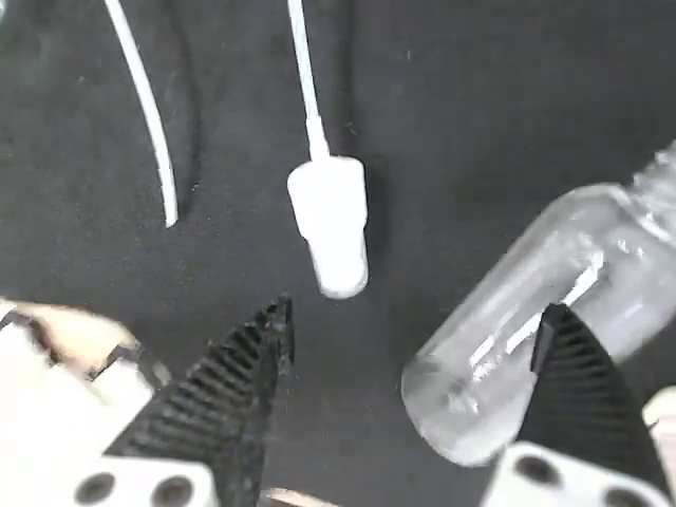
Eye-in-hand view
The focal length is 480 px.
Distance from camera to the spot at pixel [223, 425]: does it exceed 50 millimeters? Yep.
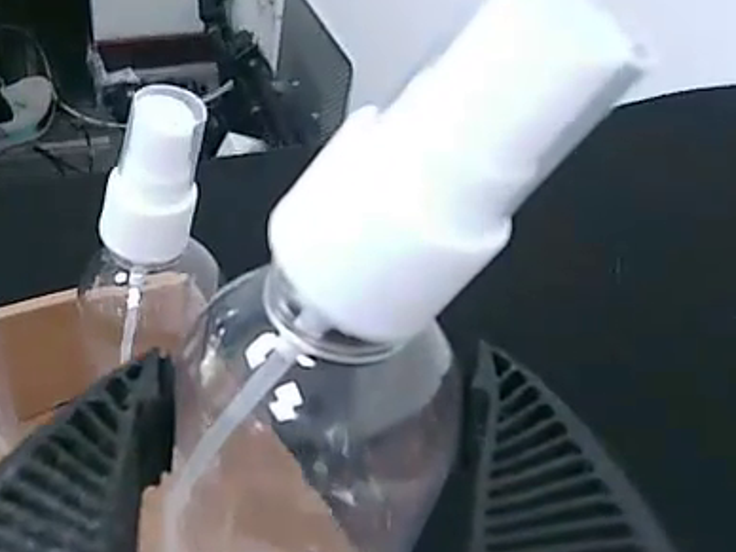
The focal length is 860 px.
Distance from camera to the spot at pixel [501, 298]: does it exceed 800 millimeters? Nope.
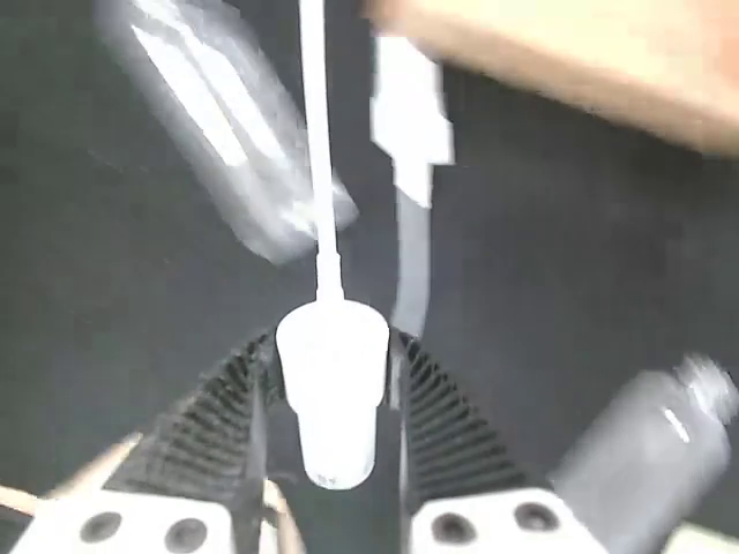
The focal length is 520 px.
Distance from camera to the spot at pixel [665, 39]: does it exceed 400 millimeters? Nope.
